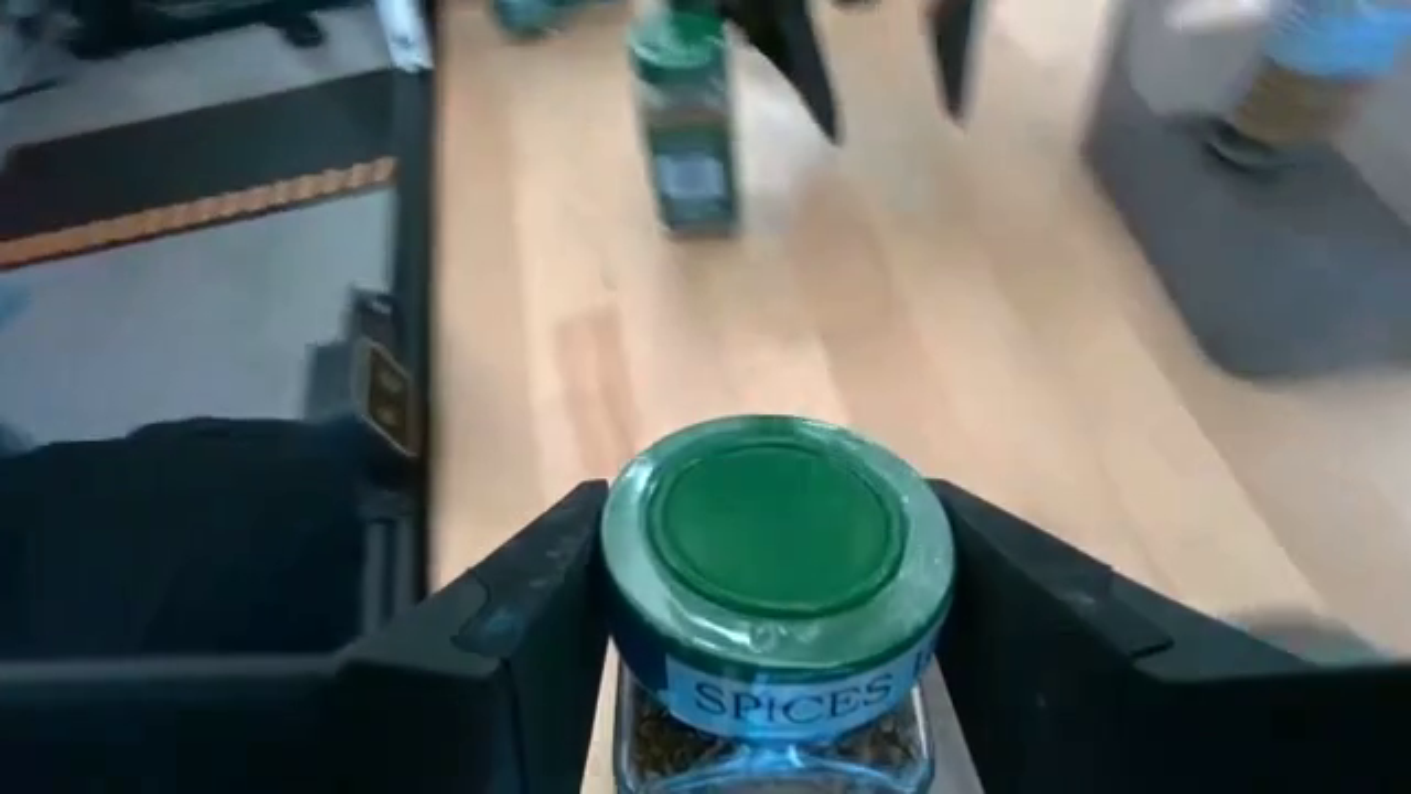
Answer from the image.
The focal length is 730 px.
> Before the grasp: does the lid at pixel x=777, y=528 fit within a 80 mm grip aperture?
yes
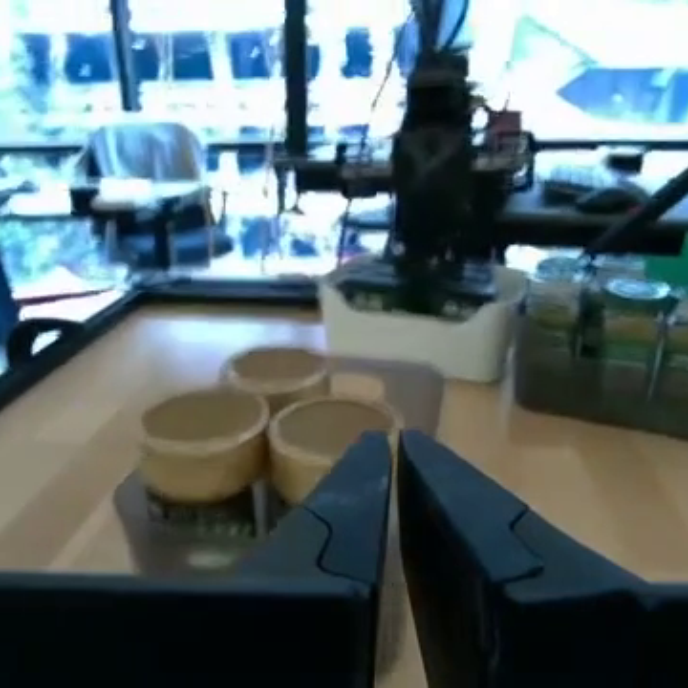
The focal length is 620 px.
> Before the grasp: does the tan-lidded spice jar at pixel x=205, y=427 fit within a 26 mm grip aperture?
no
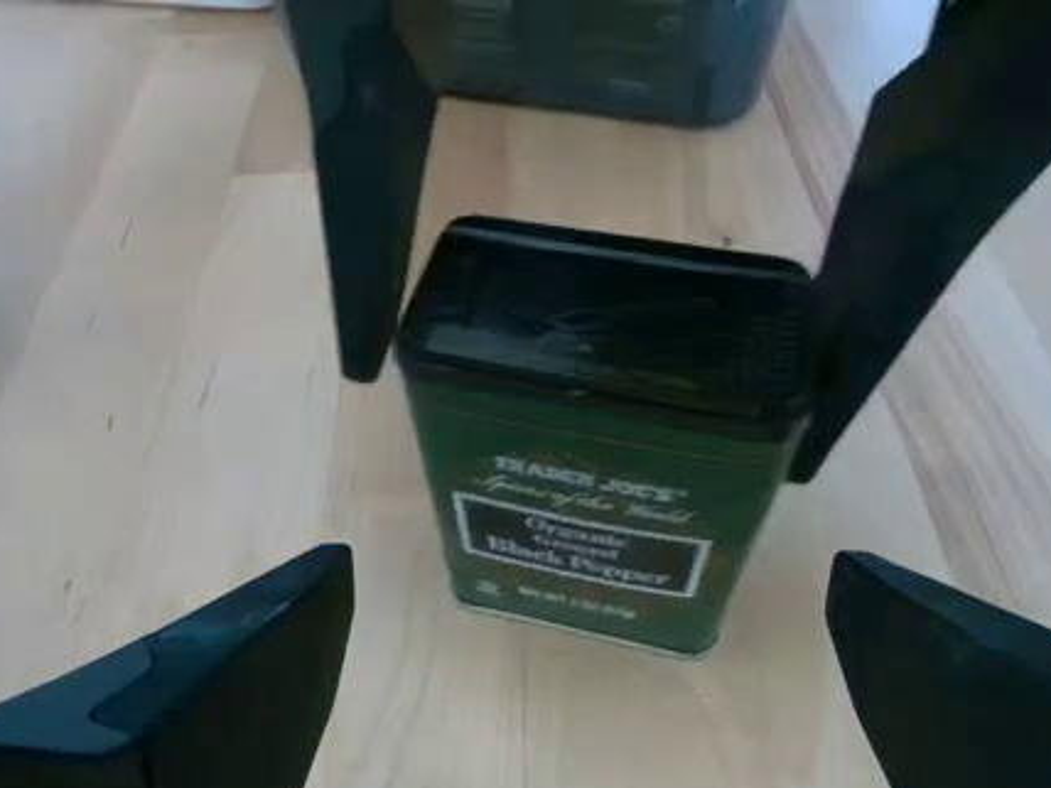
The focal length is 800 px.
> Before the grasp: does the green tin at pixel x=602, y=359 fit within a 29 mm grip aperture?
no
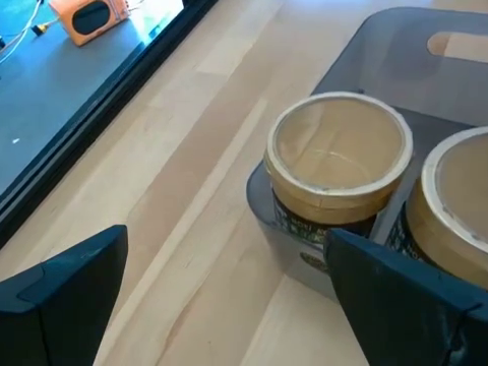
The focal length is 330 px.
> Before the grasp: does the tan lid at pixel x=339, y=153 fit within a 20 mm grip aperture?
no
